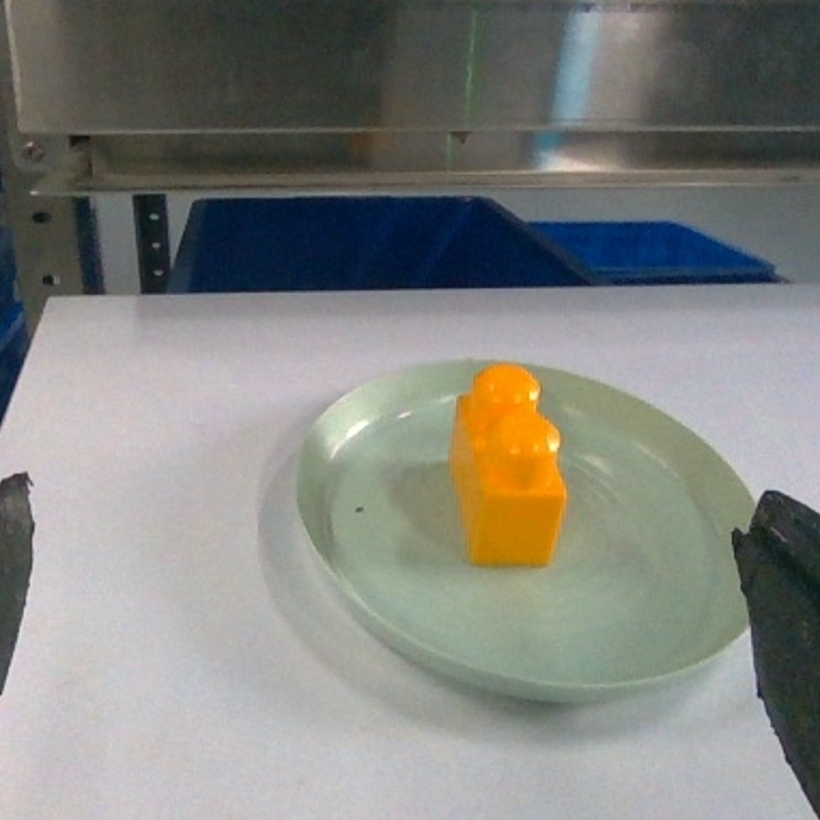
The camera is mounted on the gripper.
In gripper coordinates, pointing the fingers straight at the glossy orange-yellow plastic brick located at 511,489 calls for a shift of 3 in right and 5 in down.
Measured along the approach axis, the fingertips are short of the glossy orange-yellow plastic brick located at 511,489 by 7 in.
